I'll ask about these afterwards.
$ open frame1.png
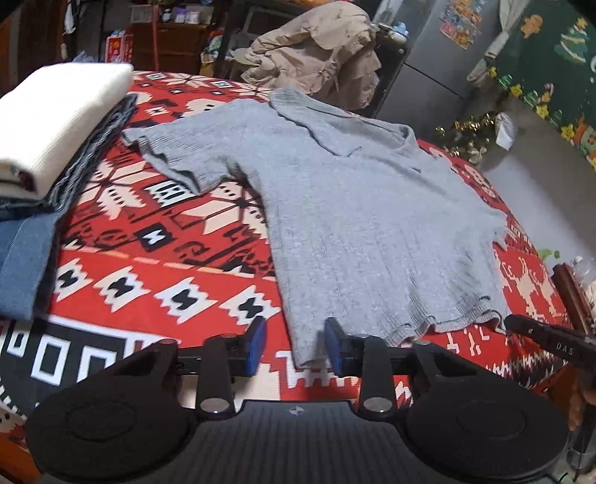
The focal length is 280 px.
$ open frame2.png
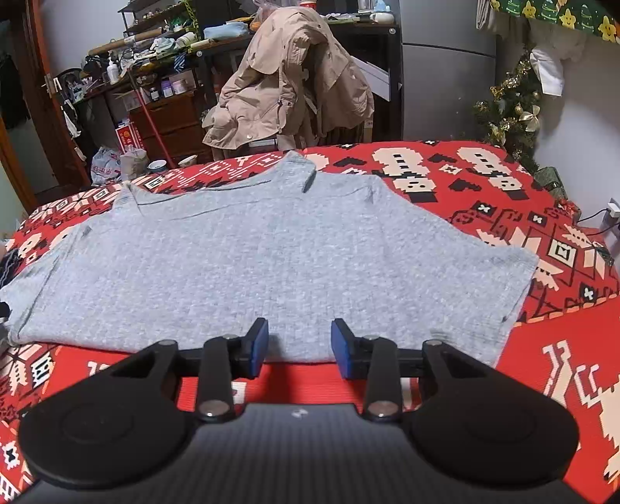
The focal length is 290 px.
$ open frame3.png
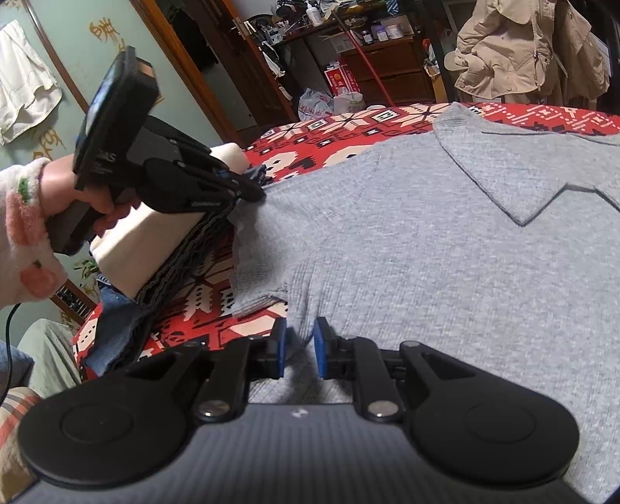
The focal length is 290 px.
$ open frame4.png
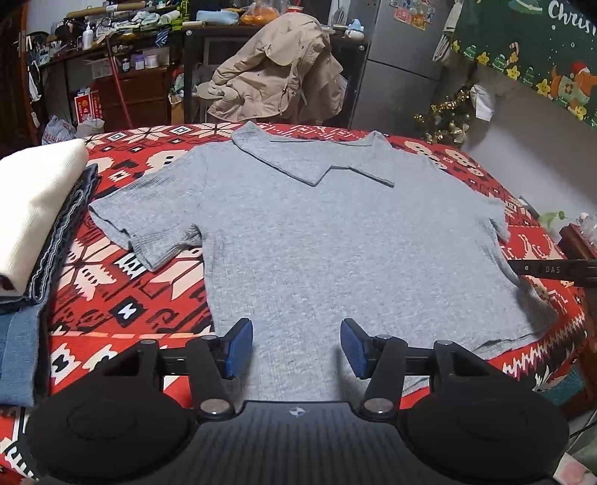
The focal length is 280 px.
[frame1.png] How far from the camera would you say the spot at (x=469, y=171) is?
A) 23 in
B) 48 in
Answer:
A)
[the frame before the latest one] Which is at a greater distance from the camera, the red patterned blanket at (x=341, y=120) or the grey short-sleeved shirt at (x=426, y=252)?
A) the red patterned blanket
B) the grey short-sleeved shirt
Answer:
A)
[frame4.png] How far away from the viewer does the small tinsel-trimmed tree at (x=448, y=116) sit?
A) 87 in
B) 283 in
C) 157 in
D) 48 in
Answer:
D)
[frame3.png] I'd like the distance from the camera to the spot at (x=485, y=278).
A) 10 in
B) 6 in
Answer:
B)
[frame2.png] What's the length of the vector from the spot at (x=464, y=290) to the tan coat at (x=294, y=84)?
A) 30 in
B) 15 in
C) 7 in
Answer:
A)
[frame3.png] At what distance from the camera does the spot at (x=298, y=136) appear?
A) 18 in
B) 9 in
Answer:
A)
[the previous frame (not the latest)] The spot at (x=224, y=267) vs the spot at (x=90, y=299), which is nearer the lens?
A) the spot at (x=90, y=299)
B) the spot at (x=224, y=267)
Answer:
B)
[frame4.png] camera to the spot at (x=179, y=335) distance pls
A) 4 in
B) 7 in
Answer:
B)
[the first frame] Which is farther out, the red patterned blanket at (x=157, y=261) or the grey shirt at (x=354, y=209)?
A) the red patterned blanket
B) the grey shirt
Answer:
B)
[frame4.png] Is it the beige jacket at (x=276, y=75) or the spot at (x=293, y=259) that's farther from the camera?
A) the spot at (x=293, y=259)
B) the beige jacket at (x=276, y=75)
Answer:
B)
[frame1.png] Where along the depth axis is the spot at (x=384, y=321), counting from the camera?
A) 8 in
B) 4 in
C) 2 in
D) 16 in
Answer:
A)
